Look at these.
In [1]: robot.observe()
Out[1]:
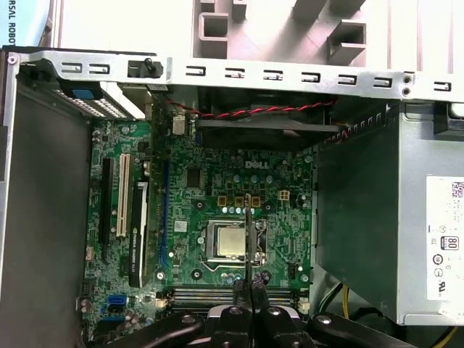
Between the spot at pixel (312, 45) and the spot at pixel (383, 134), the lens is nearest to the spot at pixel (383, 134).
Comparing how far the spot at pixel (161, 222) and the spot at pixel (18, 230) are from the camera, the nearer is the spot at pixel (18, 230).
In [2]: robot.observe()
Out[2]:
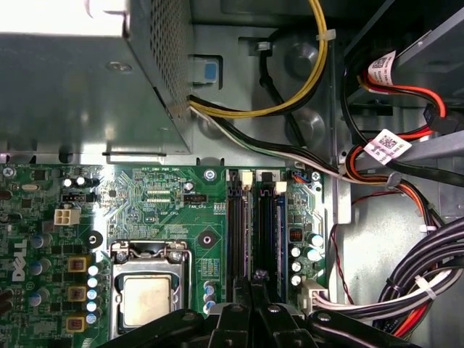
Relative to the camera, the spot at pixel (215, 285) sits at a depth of 19 cm.
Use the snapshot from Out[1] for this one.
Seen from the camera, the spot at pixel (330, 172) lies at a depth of 30 cm.
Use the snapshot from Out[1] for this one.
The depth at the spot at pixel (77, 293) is 29 cm.
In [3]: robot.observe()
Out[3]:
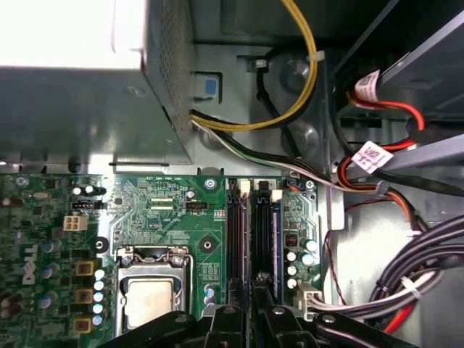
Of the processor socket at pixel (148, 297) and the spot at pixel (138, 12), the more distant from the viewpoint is the processor socket at pixel (148, 297).
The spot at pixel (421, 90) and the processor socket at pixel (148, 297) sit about 22 cm from each other.
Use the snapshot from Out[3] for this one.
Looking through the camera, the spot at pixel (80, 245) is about 20 cm away.
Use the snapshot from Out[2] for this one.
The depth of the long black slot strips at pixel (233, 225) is 19 cm.
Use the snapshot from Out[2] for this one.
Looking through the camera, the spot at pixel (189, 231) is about 19 cm away.
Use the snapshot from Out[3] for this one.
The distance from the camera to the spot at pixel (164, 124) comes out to 11 cm.
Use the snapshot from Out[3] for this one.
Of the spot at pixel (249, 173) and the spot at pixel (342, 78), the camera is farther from the spot at pixel (249, 173).
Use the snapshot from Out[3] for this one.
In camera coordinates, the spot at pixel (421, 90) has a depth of 17 cm.
